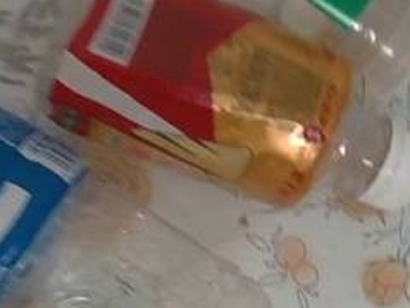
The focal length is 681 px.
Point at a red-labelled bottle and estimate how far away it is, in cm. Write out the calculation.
Location: (193, 85)
Endpoints: (205, 173), (275, 24)
Span in the image = √((275 − 205)² + (173 − 24)²) = 165 px
Actual span ≈ 5.3 cm
Depth = focal length × actual span / span in the image = 681 × 5.3 / 165 = 21.9 cm
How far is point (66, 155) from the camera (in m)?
0.210
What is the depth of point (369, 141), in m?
0.231
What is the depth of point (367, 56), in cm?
23.5
